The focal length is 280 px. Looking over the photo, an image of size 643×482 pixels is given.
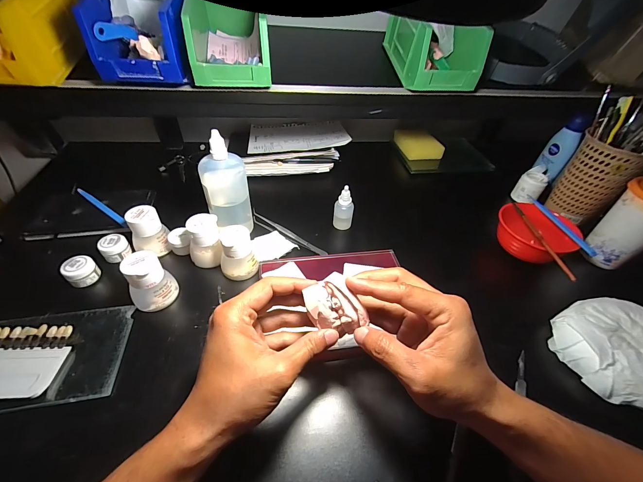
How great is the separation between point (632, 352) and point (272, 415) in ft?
1.26

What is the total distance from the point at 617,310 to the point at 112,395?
56.2 cm

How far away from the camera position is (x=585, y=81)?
0.52 m

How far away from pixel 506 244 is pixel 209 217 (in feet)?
1.45

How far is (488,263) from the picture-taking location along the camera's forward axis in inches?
22.36

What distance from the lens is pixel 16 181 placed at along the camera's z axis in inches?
23.68

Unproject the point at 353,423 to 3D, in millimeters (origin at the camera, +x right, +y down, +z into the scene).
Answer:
(31, 178, 274)

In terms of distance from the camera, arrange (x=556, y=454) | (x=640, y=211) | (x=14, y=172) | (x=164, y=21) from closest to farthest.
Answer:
(x=556, y=454)
(x=164, y=21)
(x=640, y=211)
(x=14, y=172)

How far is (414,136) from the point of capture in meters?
0.67

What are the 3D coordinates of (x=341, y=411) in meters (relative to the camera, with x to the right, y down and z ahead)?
(0.020, 0.170, 0.282)

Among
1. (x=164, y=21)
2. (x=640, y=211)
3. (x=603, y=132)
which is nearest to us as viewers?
(x=164, y=21)

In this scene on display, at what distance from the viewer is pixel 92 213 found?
440 millimetres

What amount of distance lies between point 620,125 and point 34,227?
900 millimetres

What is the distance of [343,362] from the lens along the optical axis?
1.101ft

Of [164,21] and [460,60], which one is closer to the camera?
[164,21]

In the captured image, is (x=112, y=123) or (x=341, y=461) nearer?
(x=341, y=461)

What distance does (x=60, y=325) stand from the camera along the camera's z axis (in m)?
0.32

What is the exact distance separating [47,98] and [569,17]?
105.9cm

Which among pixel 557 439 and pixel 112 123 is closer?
pixel 557 439

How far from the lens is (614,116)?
0.41 m

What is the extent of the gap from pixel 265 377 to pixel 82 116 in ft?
2.36

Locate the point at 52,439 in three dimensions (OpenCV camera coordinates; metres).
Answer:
(-0.235, 0.174, 0.249)

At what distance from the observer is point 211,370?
0.682ft
